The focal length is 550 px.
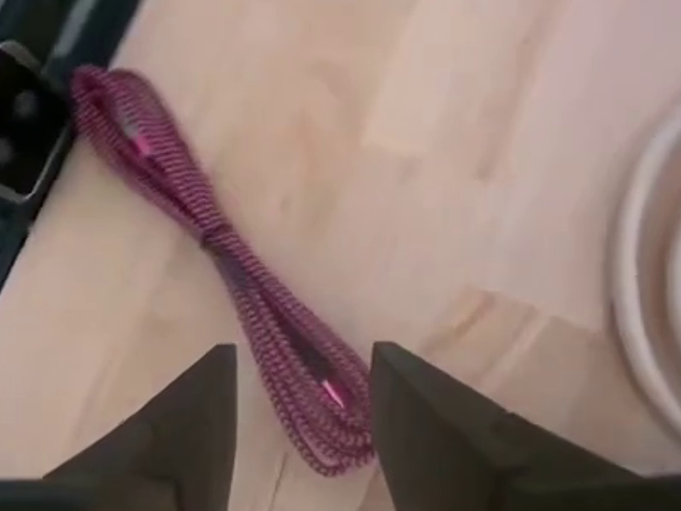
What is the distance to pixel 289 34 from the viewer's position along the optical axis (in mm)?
202

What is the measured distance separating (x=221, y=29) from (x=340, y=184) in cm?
7.6

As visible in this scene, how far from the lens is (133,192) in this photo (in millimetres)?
191

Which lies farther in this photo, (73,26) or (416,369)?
(73,26)

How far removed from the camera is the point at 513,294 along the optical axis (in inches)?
7.07

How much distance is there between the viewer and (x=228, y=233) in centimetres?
18.0

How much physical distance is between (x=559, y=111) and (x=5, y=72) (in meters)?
0.176

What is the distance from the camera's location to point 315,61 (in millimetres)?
199

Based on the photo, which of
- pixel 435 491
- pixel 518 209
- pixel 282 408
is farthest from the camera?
pixel 518 209

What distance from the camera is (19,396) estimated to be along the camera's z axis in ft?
0.581

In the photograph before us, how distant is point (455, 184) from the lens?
0.188 meters

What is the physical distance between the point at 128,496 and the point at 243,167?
16.4 centimetres

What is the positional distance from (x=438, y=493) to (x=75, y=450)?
0.471ft

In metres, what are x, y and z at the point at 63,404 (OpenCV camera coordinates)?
(-0.096, 0.052, 0.176)

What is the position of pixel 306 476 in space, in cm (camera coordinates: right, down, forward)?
(-1.1, 6.9, 17.0)

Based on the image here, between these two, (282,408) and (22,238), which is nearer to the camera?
(282,408)

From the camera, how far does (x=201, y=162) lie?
193mm

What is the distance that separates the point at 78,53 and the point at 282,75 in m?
0.078

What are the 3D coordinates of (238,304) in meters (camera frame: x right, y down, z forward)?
(-0.034, 0.016, 0.176)

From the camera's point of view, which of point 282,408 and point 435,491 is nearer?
point 435,491

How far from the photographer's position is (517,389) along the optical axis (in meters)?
0.174

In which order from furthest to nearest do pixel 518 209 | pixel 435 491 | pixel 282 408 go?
pixel 518 209
pixel 282 408
pixel 435 491
